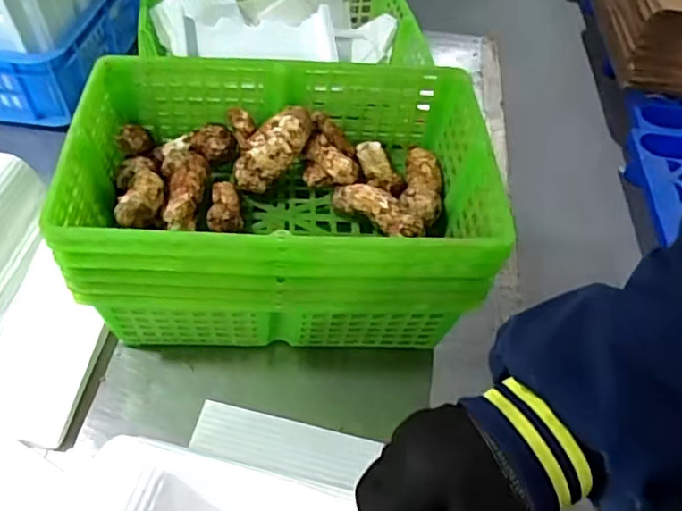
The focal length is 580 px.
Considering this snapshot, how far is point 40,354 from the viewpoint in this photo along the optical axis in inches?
20.52

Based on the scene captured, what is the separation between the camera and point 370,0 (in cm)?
79.0

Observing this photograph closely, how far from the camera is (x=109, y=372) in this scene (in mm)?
530

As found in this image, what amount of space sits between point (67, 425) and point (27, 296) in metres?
0.13

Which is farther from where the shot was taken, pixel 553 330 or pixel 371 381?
pixel 371 381

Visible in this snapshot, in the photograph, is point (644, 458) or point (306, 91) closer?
point (644, 458)

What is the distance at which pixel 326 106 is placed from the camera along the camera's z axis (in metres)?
0.58

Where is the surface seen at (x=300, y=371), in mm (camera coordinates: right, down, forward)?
(-39, 110, 555)

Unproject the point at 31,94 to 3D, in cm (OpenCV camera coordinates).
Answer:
(-37.3, -19.5, 68.2)

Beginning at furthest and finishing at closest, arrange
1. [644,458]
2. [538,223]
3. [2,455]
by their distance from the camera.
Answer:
[538,223] → [2,455] → [644,458]

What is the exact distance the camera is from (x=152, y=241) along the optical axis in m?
0.40

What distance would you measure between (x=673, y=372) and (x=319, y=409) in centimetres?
31.8

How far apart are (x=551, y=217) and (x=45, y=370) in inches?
63.21

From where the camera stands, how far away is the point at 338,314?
495mm

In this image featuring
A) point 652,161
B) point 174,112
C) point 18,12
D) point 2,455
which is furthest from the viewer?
point 652,161

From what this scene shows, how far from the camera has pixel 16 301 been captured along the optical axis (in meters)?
0.54

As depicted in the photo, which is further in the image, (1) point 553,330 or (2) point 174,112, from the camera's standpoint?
(2) point 174,112

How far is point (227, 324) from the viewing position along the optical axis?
1.672 ft

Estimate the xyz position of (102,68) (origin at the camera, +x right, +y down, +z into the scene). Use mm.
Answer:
(-212, -167, 507)

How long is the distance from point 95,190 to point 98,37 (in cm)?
37.0

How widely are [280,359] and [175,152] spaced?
0.22 meters

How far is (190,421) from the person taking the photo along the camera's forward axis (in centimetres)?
51.2

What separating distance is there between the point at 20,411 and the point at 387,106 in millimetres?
437
